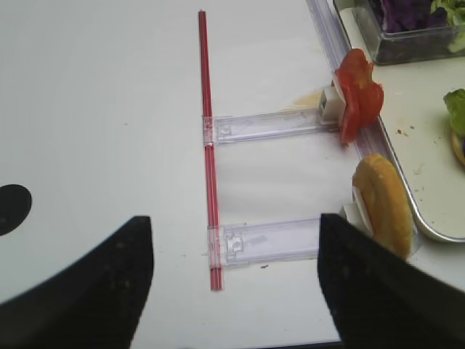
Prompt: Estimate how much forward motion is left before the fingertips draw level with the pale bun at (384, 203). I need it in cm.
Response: Still 12.8 centimetres.

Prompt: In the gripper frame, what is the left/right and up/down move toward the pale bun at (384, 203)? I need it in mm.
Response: It's 111 millimetres right and 57 millimetres down.

